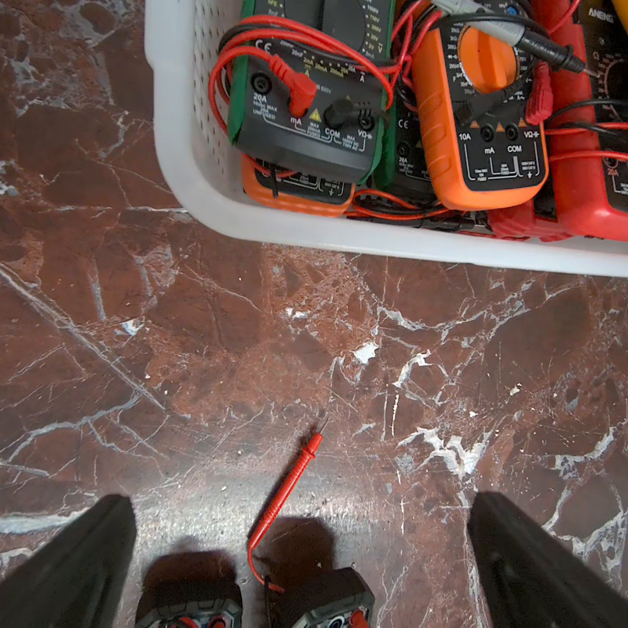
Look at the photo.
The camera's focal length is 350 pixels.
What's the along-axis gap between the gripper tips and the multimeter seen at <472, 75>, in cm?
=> 18.5 cm
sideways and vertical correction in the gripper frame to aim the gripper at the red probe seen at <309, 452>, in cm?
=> 0.6 cm right and 11.5 cm down
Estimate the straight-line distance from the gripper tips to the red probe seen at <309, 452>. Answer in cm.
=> 17.1 cm
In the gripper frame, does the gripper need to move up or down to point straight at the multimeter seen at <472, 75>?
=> up
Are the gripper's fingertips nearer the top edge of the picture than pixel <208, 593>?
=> yes
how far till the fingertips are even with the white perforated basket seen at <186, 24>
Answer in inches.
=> 4.5 in
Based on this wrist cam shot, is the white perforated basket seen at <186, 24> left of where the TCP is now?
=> yes
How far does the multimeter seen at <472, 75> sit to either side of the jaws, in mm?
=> 103 mm right
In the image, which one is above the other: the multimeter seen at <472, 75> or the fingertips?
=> the multimeter seen at <472, 75>
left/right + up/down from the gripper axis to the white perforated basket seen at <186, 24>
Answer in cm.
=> 4.7 cm left and 12.1 cm up
